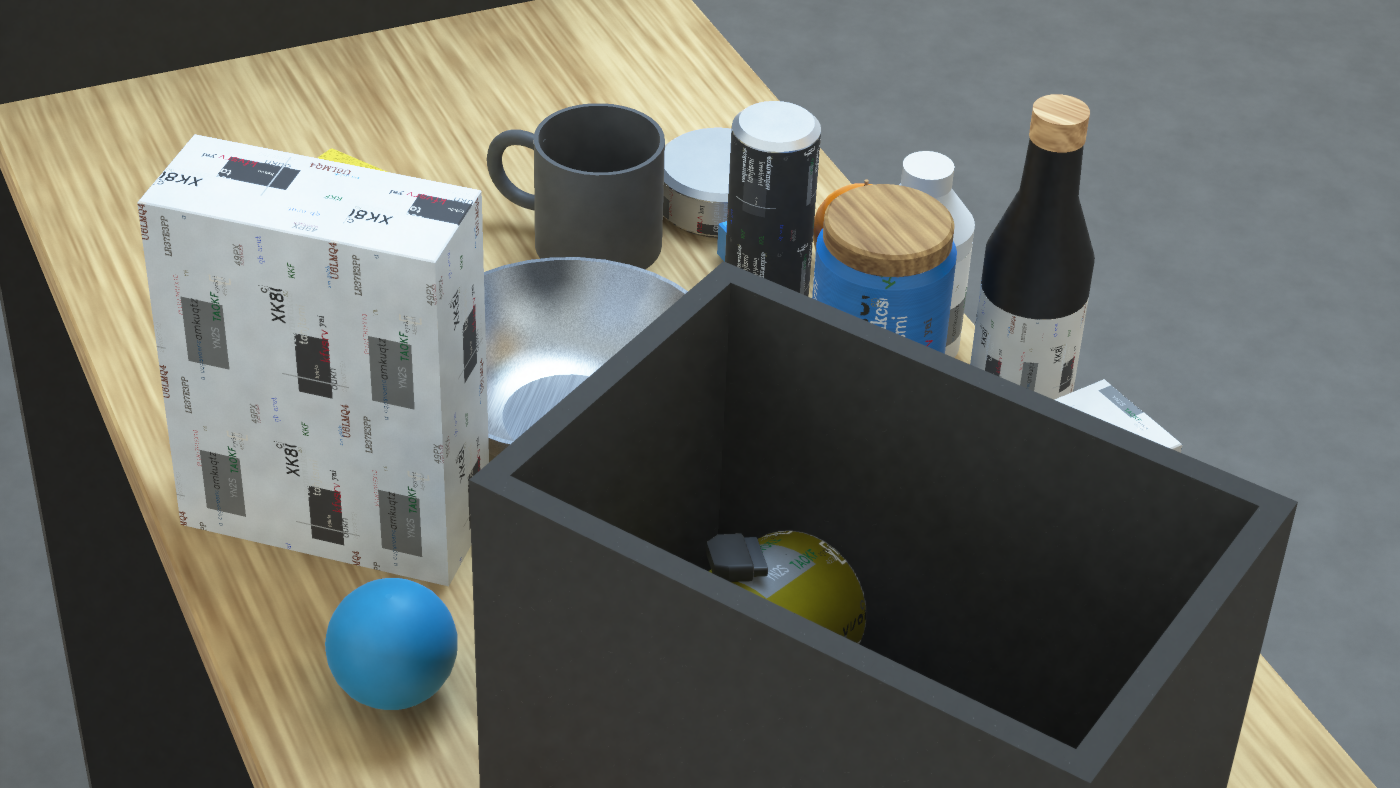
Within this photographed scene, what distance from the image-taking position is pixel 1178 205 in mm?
3176

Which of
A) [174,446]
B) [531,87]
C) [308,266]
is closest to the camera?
[308,266]

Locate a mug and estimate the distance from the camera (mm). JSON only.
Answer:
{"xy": [591, 200], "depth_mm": 1507}

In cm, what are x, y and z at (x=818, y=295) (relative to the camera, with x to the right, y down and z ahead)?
(6.6, -5.5, 136.5)

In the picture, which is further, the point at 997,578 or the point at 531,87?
the point at 531,87

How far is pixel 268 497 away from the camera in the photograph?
52.06 inches

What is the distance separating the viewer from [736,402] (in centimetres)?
122.0

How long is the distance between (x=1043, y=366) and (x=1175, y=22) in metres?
2.297

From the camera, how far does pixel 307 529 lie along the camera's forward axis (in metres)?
1.329

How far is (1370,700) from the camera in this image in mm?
2493

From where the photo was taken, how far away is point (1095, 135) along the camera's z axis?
129.91 inches

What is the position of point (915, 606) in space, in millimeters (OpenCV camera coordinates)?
(108, 106, 1223)

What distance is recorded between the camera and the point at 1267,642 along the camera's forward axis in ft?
8.378

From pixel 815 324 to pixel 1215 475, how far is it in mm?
203

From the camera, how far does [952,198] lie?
1435 millimetres

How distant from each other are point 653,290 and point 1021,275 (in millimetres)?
245

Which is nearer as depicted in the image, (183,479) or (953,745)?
(953,745)

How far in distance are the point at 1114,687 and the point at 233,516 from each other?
0.488 m

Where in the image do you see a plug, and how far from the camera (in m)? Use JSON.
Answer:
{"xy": [736, 557], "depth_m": 1.139}
